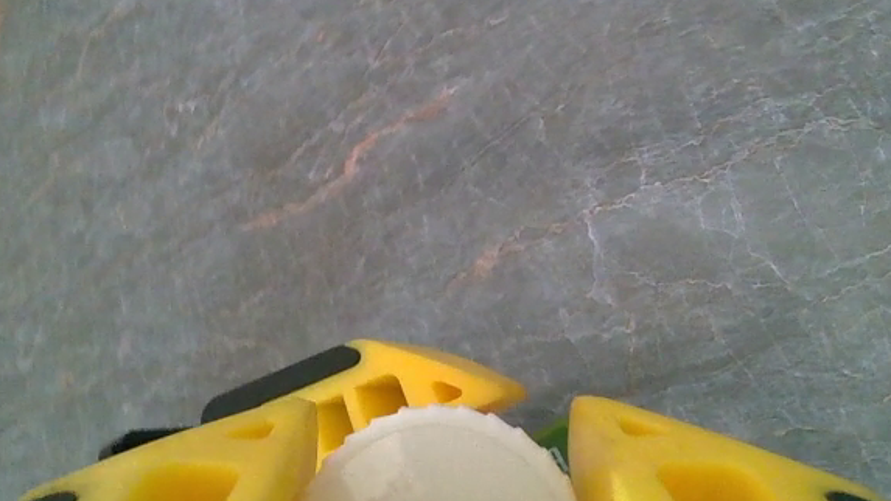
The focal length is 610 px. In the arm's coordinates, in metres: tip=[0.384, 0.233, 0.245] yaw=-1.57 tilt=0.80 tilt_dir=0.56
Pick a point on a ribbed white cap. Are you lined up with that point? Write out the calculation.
Ribbed white cap: pixel (437, 500)
Going straight down, the gripper lands at: (448, 427)
Gap right in the image ~ 0.007 m
Gap up in the image ~ -0.005 m
Image right, in the arm's axes = (cos(yaw), sin(yaw)) = (cos(-1.57), sin(-1.57)) = (0.001, -1.000)
Image up, in the arm's axes = (-sin(yaw), cos(yaw)) = (1.000, 0.001)
Move = gap right * image right + gap up * image up = 0.007 * (0.001, -1.000) + (-0.005) * (1.000, 0.001) = (-0.005, -0.007) m
Goal = tip + move = (0.384, 0.233) + (-0.005, -0.007) = (0.379, 0.226) m
Length of the move = sqrt((-0.005)**2 + (-0.007)**2) = 0.009 m
Lined up (within 0.02 m)? 0.009 < 0.02, so yes
